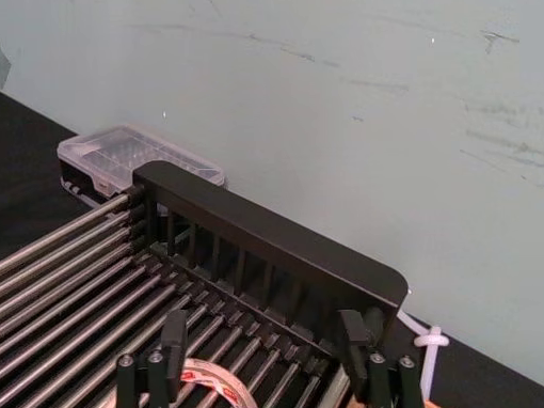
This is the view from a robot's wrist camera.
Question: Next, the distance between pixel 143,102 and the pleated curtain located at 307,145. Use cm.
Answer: no pleated curtain visible

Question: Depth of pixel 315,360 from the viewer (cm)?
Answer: around 29.8 centimetres

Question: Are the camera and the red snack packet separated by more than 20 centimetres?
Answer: red snack packet not found

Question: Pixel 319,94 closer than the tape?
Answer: no

